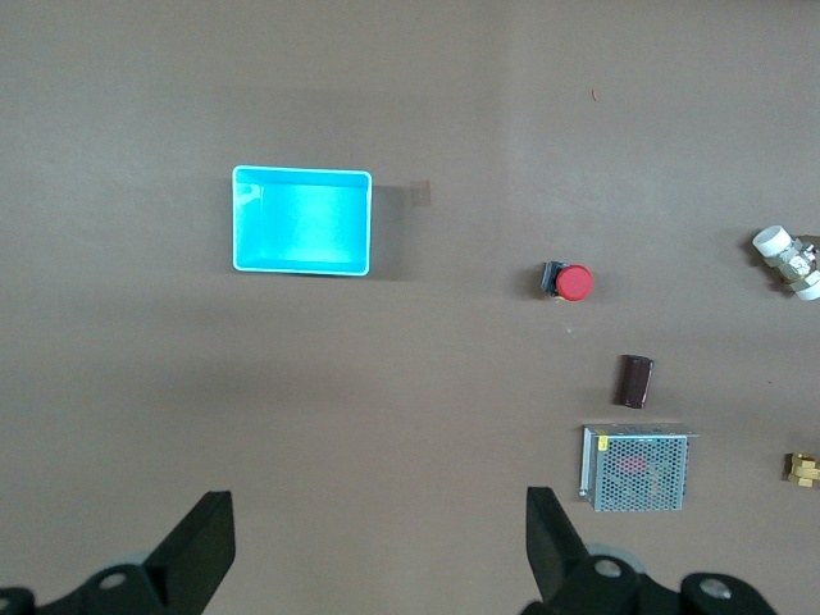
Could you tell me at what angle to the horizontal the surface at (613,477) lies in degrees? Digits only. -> 2
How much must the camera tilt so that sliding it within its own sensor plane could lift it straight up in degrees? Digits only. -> 82
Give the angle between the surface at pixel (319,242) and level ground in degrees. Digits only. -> 0
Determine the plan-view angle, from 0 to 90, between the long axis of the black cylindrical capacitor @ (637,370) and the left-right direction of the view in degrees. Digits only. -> 82
